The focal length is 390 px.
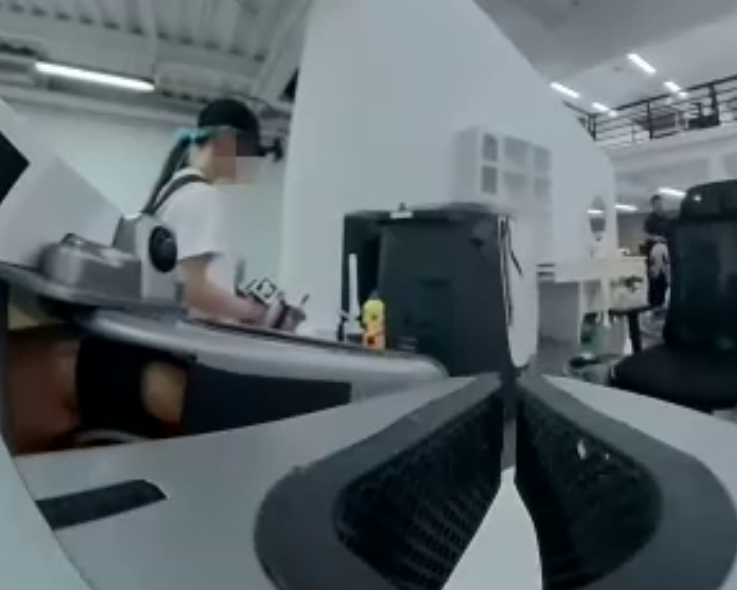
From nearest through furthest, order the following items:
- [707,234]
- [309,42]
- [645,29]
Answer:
[707,234] < [309,42] < [645,29]

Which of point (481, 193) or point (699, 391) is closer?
point (699, 391)

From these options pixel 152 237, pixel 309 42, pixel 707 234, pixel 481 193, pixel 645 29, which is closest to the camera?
pixel 152 237

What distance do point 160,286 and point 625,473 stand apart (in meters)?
0.150

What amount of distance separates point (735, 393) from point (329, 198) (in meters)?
1.652

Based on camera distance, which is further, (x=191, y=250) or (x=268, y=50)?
(x=268, y=50)

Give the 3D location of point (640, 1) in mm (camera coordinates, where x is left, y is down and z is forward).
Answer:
(-3828, -4316, 3643)

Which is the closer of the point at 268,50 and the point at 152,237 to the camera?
the point at 152,237

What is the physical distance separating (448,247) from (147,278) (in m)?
1.470

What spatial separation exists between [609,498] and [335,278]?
1.685 metres

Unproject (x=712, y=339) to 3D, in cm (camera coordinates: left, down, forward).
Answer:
(-121.9, 24.8, 108.6)

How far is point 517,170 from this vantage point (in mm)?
2892

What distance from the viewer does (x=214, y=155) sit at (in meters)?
1.112

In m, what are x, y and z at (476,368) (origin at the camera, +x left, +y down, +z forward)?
(-0.430, 0.315, 1.604)

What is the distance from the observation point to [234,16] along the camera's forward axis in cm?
261.3

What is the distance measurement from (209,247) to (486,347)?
3.693 feet

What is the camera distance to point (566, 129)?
3376mm

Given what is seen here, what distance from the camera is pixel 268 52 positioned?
3133 mm

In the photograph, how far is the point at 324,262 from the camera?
1749 mm

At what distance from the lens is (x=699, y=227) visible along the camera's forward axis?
1110mm

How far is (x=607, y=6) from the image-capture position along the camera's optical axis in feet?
13.463

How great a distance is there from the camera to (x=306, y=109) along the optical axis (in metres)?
1.723

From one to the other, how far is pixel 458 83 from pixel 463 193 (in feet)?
3.033
